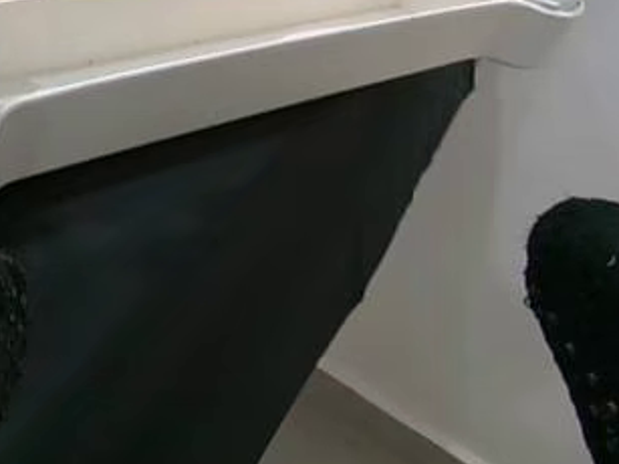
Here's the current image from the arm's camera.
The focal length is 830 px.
Prompt: Estimate the true distance between point (x=146, y=370) and point (x=422, y=43).
Response: Approximately 195 mm.

Prompt: Give me the depth of point (x=146, y=370).
Response: 236 mm, roughly.

Prompt: Find the distance between point (x=422, y=43) and the camera.
Response: It's roughly 356 mm from the lens.

Prompt: Which is closer to the camera if you compare point (x=132, y=428) and point (x=406, y=1)?
Response: Pretty sure it's point (x=132, y=428).

